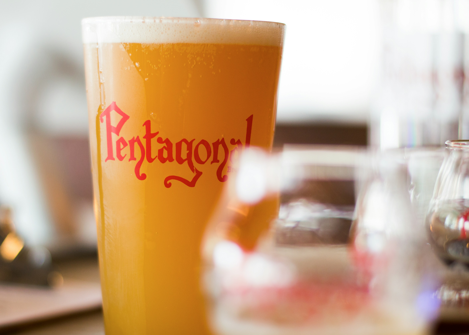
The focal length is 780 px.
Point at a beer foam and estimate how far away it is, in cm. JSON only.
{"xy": [181, 30], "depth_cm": 33.6}
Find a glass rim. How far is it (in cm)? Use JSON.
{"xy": [174, 20], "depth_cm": 33.7}
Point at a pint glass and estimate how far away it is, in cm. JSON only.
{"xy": [169, 153], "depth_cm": 33.7}
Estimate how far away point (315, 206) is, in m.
0.291
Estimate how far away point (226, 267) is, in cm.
26.0
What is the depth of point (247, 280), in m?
0.258
